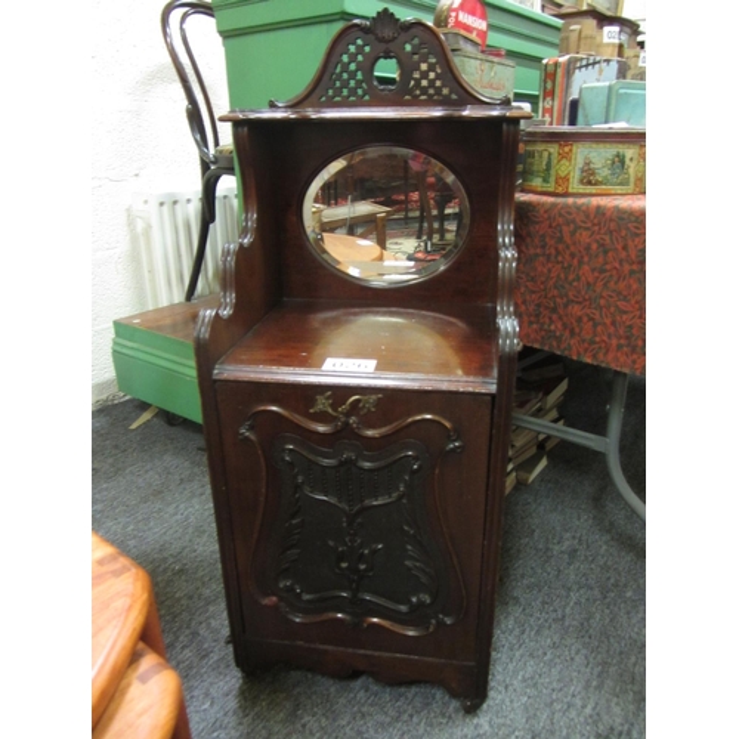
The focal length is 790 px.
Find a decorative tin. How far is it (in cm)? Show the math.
Location: (584, 160)
Opposite edges: (523, 160), (645, 161)
Apparent span = √((645 − 523)² + (161 − 160)²) = 122 px
True span ≈ 19.0 cm
Depth = focal length × true span / apparent span = 790 × 19.0 / 122 = 123.0 cm
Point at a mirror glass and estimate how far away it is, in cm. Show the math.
Location: (386, 215)
Opposite edges: (303, 212), (469, 219)
Apparent span = √((469 − 303)² + (219 − 212)²) = 166 px
True span ≈ 25.3 cm
Depth = focal length × true span / apparent span = 790 × 25.3 / 166 = 120.4 cm
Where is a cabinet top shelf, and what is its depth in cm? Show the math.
Location: (374, 345)
Opposite edges: (226, 353), (495, 348)
Apparent span = √((495 − 226)² + (353 − 348)²) = 269 px
True span ≈ 37.4 cm
Depth = focal length × true span / apparent span = 790 × 37.4 / 269 = 109.8 cm
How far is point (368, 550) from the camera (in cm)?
112.8
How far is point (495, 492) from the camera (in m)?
1.060
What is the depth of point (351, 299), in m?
1.258
